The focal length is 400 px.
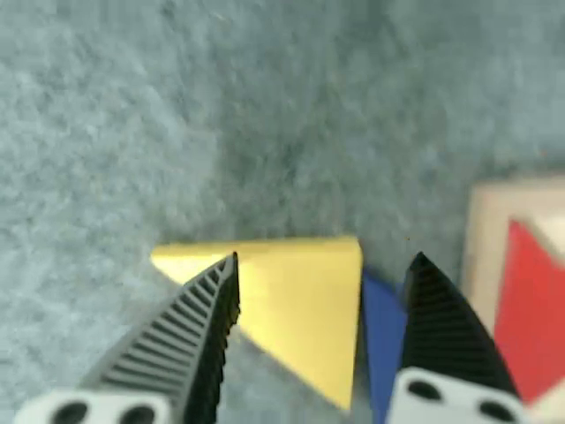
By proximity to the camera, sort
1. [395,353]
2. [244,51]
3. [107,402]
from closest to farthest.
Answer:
[107,402] → [244,51] → [395,353]

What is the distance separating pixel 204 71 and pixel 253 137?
0.081 ft

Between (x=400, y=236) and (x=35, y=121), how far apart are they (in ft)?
0.408

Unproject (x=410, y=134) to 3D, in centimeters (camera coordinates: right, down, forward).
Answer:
(4.2, -2.5, 12.9)

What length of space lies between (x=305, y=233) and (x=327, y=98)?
4.5 centimetres

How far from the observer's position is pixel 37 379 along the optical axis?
6.03 inches

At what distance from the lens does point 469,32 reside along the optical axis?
12.0 centimetres

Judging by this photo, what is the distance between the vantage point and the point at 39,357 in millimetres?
150

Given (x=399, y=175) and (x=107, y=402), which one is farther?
(x=399, y=175)

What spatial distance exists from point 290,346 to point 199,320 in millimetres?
60

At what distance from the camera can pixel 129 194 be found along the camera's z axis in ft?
0.433

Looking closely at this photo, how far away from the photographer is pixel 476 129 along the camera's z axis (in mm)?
128

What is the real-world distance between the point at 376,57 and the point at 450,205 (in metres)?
0.055

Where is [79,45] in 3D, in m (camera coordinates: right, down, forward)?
(-0.059, -0.049, 0.118)

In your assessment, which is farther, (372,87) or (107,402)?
(372,87)

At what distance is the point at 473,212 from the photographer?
0.136m

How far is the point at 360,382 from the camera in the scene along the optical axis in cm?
15.9

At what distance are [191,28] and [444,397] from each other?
0.371 ft

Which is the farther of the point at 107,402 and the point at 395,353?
the point at 395,353

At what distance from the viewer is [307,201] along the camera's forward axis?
135 mm

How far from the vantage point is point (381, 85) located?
124 mm

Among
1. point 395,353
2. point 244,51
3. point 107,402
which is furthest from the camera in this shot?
point 395,353

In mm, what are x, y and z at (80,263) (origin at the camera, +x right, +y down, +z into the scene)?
(-69, 18, 139)
